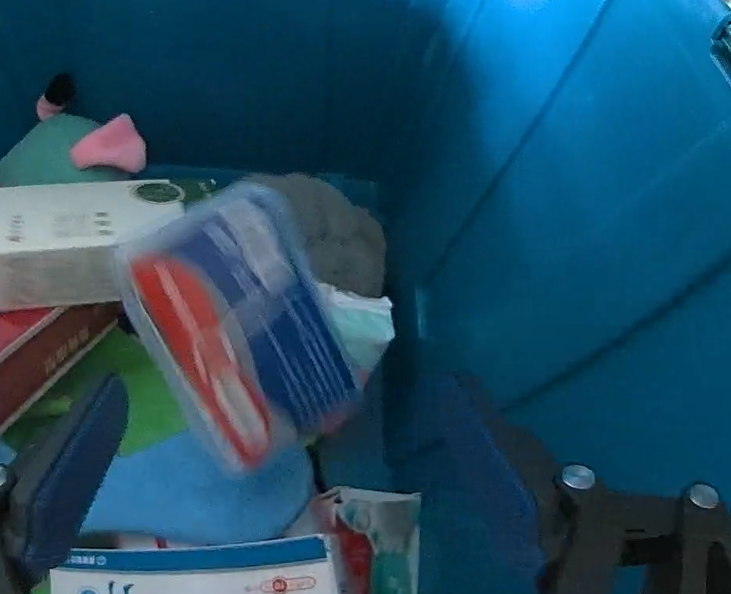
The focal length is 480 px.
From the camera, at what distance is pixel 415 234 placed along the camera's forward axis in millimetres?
314

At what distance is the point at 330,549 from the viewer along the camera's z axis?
140mm

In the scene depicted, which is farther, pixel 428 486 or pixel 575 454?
pixel 428 486

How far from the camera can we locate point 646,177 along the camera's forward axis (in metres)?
0.13

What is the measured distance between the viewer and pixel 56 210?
190 millimetres

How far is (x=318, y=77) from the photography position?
309 millimetres

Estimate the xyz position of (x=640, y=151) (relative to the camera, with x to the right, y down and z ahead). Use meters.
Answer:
(0.091, -0.043, 0.133)

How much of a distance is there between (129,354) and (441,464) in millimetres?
185

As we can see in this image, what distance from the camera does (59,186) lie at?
208mm

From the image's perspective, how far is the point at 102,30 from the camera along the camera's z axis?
250 mm

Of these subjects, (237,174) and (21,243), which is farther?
(237,174)

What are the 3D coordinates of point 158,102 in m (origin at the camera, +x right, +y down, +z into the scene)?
(-0.151, -0.143, 0.312)

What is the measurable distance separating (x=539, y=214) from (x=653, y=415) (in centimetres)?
9.6

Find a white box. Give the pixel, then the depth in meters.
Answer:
(67, 245), 0.179 meters

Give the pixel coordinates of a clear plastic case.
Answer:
(239, 323)

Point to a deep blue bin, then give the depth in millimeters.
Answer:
(567,149), 169 millimeters

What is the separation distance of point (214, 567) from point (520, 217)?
18.1 cm

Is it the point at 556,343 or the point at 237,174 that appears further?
the point at 237,174

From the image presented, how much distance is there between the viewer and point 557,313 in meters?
0.17

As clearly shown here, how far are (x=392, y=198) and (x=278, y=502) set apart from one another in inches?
9.96
